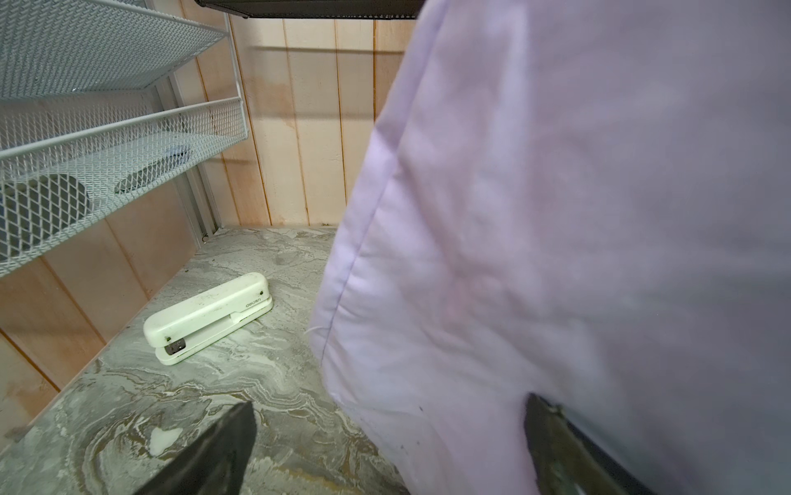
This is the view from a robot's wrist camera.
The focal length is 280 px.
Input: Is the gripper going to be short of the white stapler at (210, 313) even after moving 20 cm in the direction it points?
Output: No
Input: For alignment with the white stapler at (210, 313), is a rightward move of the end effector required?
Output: No
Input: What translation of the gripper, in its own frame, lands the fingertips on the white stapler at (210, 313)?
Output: Left 16.6 cm; down 7.5 cm; forward 14.4 cm
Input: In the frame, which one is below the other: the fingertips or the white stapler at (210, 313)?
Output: The fingertips
